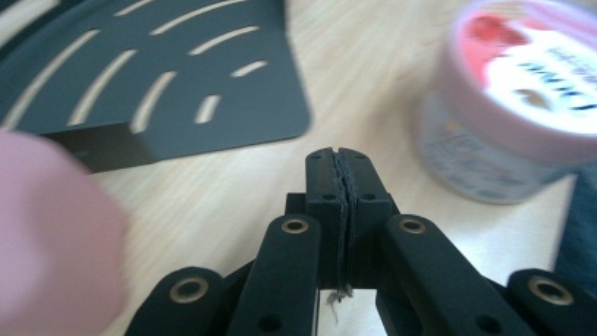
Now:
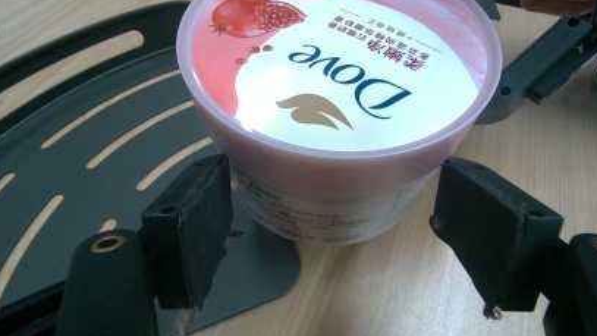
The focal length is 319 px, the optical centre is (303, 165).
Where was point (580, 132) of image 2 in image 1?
hidden
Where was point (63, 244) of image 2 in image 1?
[133, 81]
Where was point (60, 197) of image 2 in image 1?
[133, 51]
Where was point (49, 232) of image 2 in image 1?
[123, 73]
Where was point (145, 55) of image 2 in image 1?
out of view
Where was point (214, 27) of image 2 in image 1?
moved
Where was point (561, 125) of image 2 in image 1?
hidden
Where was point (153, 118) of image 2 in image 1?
[206, 7]
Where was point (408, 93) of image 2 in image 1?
moved
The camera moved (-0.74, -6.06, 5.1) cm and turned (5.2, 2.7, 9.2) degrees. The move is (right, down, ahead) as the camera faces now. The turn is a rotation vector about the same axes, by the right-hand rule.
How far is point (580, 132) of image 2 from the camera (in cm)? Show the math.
Same point in image 1: hidden, so can't triangulate
Depth by eye ≈ 21.3 cm
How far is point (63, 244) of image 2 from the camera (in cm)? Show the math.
Same point in image 1: (133, 81)
Lens distortion: small
Without the rotation = (133, 81) rotated by (-5.2, -2.7, -9.2) degrees = (107, 139)
Shift in y = 139 - 244 = -105 px
Pixels from centre = 139 - 165 = -26 px
Depth = (focal length × move down - pixels from centre × move ahead) / shift = (319 × (-6.06) - (-26) × 5.1) / (-105) = (-1933.14 - (-132.6)) / (-105) = -1800.54 / (-105) = 17.1 cm
